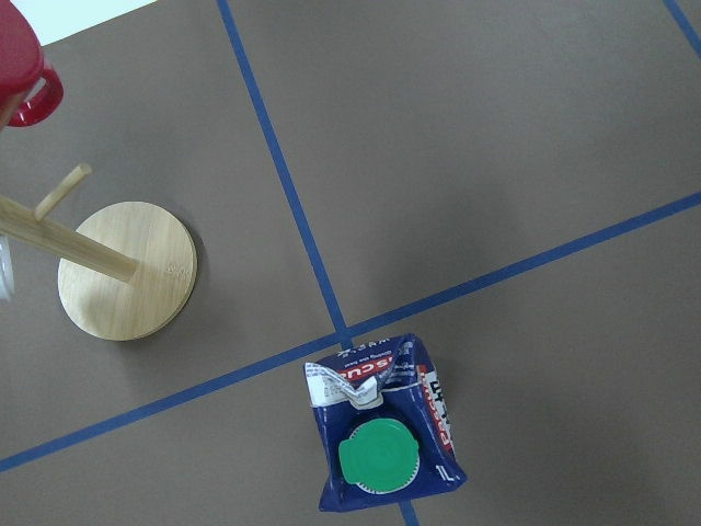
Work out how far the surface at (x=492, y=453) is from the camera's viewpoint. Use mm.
The depth is 400 mm.
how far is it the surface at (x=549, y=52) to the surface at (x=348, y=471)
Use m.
approx 0.425 m
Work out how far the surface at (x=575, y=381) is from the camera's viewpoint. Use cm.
Its depth is about 40.6 cm.
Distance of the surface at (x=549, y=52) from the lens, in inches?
Around 18.7 in.
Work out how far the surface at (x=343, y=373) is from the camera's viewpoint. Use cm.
About 26.9 cm from the camera.
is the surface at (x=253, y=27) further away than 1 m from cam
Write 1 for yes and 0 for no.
0
